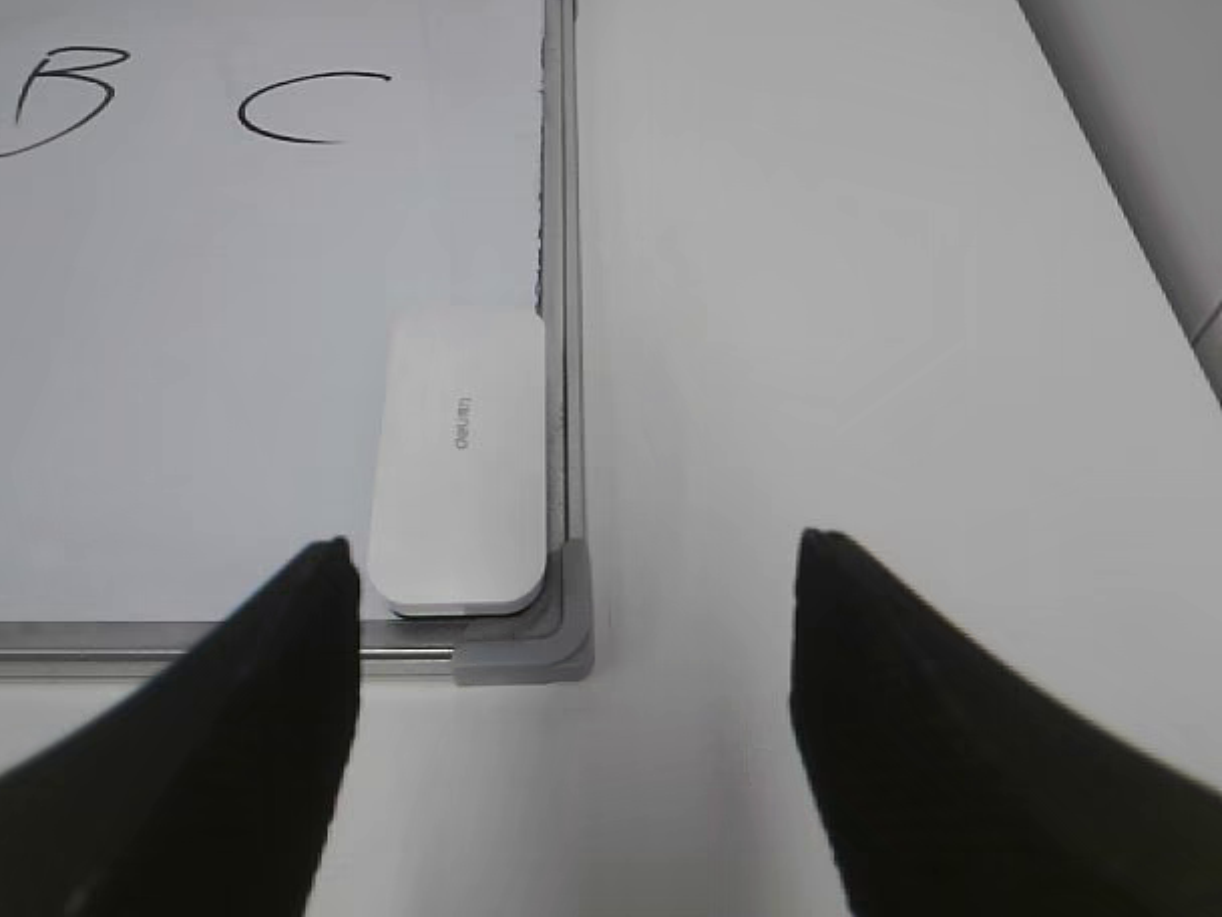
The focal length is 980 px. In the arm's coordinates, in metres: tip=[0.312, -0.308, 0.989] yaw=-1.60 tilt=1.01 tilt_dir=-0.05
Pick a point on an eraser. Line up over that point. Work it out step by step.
Eraser: at (461, 461)
Going straight down, the gripper lands at: (534, 877)
Gap right in the picture: about -0.029 m
Gap up in the picture: about 0.135 m
Picture right, in the arm's axes = (cos(yaw), sin(yaw)) = (cos(-1.60), sin(-1.60)) = (-0.029, -1.000)
Picture up, in the arm's axes = (-sin(yaw), cos(yaw)) = (1.000, -0.029)
Move = gap right * picture right + gap up * picture up = -0.029 * (-0.029, -1.000) + 0.135 * (1.000, -0.029) = (0.136, 0.025) m
New position = tip + move = (0.312, -0.308) + (0.136, 0.025) = (0.448, -0.283) m
Distance to move = sqrt(0.136^2 + 0.025^2) = 0.138 m
Lined up before the move (within 0.02 m)? 0.138 >= 0.02, so no
